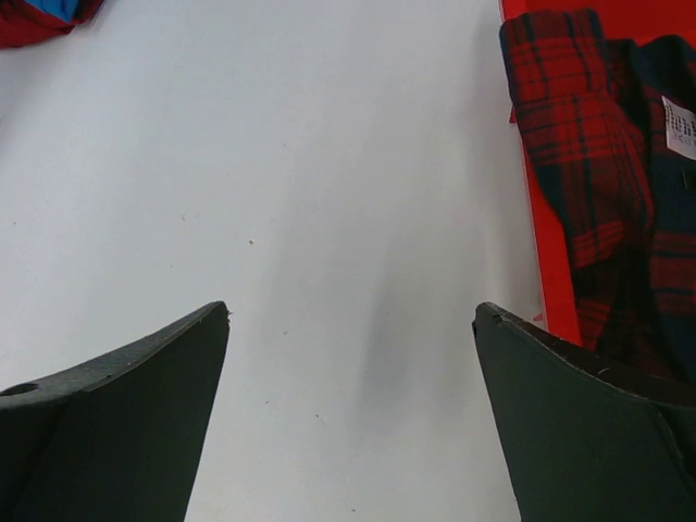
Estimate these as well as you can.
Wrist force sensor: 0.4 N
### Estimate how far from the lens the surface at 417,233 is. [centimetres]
32.4 cm.

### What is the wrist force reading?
0.4 N

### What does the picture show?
Two dark gripper fingers are over a white, lightly specked surface, with red and dark plaid fabric in a red container at the right and a bit of red and blue material at the top left.

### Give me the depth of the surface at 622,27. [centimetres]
28.8 cm.

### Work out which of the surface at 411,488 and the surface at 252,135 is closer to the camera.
The surface at 411,488.

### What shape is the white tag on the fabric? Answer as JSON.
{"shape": "rectangular"}

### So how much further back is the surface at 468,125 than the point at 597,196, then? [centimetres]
12.7 cm.

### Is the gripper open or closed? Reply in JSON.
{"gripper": "open"}

